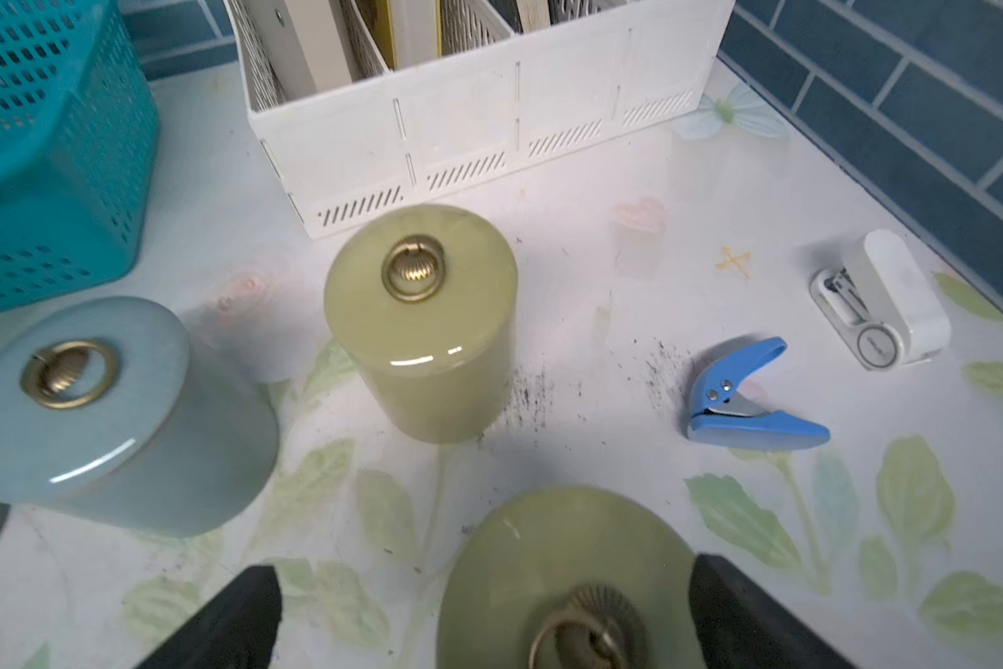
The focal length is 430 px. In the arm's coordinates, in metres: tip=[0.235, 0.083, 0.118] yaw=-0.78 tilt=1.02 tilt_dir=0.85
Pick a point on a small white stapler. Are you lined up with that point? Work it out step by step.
Small white stapler: at (887, 306)
Where the gripper would land if lowered straight down: (498, 597)
Gap right in the picture ≈ 0.207 m
Gap up in the picture ≈ 0.125 m
Picture right, in the arm's axes = (cos(yaw), sin(yaw)) = (cos(-0.78), sin(-0.78)) = (0.711, -0.703)
Picture up, in the arm's axes = (-sin(yaw), cos(yaw)) = (0.703, 0.711)
Move = gap right × picture right + gap up × picture up = 0.207 × (0.711, -0.703) + 0.125 × (0.703, 0.711) = (0.235, -0.057) m
Target = tip + move = (0.235, 0.083) + (0.235, -0.057) = (0.470, 0.026) m
Distance to move = √(0.235² + (-0.057)²) = 0.242 m
Lined up (within 0.02 m)? 0.242 ≥ 0.02, so no
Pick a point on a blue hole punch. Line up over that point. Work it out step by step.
Blue hole punch: at (757, 430)
Where the gripper would land if lowered straight down: (498, 597)
Gap right in the picture ≈ 0.125 m
Gap up in the picture ≈ 0.064 m
Picture right, in the arm's axes = (cos(yaw), sin(yaw)) = (cos(-0.78), sin(-0.78)) = (0.711, -0.703)
Picture up, in the arm's axes = (-sin(yaw), cos(yaw)) = (0.703, 0.711)
Move = gap right × picture right + gap up × picture up = 0.125 × (0.711, -0.703) + 0.064 × (0.703, 0.711) = (0.134, -0.042) m
Target = tip + move = (0.235, 0.083) + (0.134, -0.042) = (0.369, 0.041) m
Distance to move = √(0.134² + (-0.042)²) = 0.140 m
Lined up before the move (within 0.02 m)? 0.140 ≥ 0.02, so no
